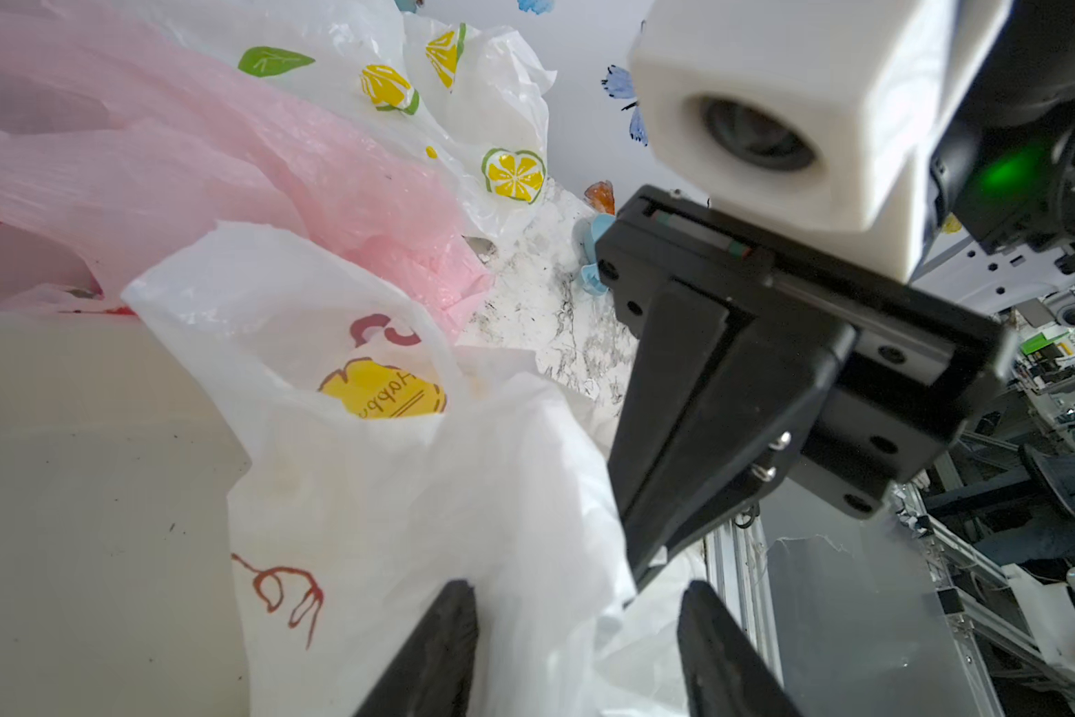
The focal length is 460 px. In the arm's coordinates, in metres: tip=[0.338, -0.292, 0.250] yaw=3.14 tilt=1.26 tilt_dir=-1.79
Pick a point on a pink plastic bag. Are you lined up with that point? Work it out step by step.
Pink plastic bag: pixel (90, 142)
Going straight down, the gripper lands at: (572, 598)
Error right in the picture ≈ -0.156 m
Error up in the picture ≈ 0.134 m
Picture right, in the arm's axes = (cos(yaw), sin(yaw)) = (cos(3.14), sin(3.14)) = (-1.000, 0.002)
Picture up, in the arm's axes = (-sin(yaw), cos(yaw)) = (-0.002, -1.000)
Move = error right × picture right + error up × picture up = -0.156 × (-1.000, 0.002) + 0.134 × (-0.002, -1.000) = (0.156, -0.134) m
Target = tip + move = (0.338, -0.292) + (0.156, -0.134) = (0.494, -0.426) m
Length of the move = √(0.156² + (-0.134)²) = 0.206 m
Lined up (within 0.02 m)? 0.206 ≥ 0.02, so no
